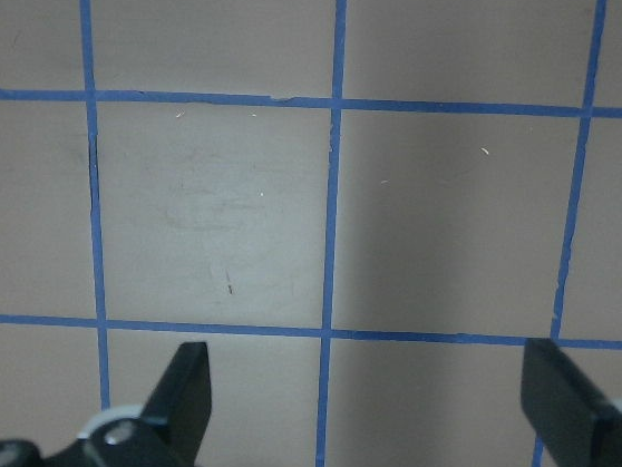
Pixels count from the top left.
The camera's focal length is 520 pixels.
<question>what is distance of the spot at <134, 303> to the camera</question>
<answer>0.560m</answer>
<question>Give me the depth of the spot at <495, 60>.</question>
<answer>0.482m</answer>
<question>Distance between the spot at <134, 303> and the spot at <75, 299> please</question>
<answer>0.063m</answer>
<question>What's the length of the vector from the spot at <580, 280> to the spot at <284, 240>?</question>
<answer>0.306m</answer>
